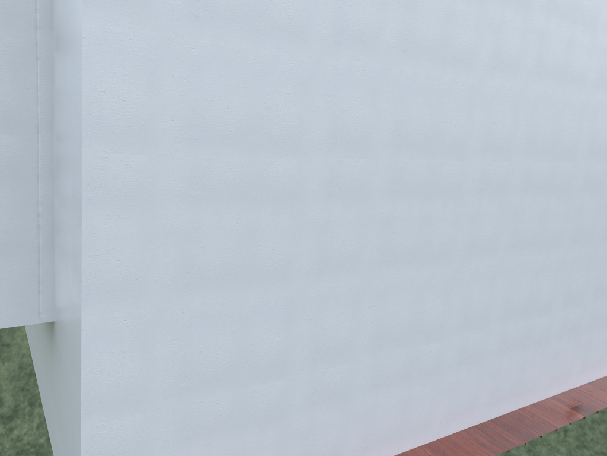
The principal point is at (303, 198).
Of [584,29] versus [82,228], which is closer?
[82,228]

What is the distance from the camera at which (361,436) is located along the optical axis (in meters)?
2.52

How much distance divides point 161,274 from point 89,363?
1.22ft

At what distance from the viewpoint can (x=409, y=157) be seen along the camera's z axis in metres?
2.37

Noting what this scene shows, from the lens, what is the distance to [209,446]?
2.08 m

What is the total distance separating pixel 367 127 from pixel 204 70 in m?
0.75

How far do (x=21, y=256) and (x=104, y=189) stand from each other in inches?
32.6

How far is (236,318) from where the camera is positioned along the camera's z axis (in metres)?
2.04

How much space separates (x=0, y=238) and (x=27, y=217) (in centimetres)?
13

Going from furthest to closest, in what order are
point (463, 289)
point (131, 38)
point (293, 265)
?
point (463, 289) > point (293, 265) > point (131, 38)

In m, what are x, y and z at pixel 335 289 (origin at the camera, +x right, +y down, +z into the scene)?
(0.14, 0.39, 2.28)

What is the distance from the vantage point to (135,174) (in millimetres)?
1742

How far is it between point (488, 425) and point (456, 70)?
200 centimetres

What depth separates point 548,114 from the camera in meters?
2.85

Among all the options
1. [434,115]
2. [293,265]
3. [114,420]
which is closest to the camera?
[114,420]

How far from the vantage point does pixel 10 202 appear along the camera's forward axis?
2.18m

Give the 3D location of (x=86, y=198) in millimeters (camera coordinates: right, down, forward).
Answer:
(-693, -2, 1673)

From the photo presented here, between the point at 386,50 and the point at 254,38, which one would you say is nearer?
the point at 254,38

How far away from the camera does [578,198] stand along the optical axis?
10.3 ft

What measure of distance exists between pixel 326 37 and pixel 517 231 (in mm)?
1605

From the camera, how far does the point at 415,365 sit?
264cm

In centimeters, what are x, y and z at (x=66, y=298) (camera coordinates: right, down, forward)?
(-91, 38, 201)

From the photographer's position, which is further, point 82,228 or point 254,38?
point 254,38
